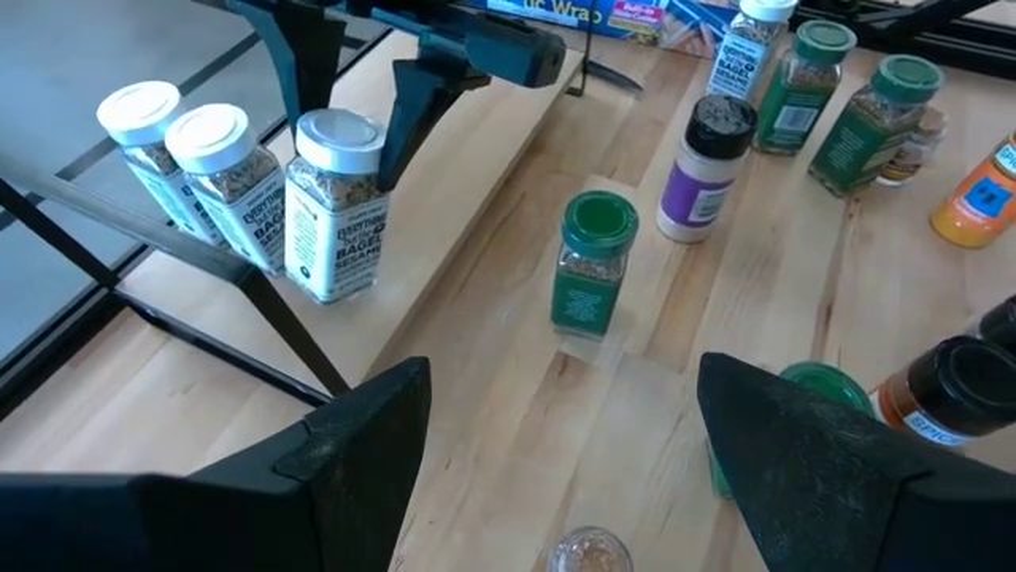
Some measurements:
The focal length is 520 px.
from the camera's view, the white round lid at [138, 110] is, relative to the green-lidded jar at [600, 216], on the left.
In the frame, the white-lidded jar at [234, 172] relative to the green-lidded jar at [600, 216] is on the left.
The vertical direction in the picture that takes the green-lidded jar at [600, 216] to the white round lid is up.
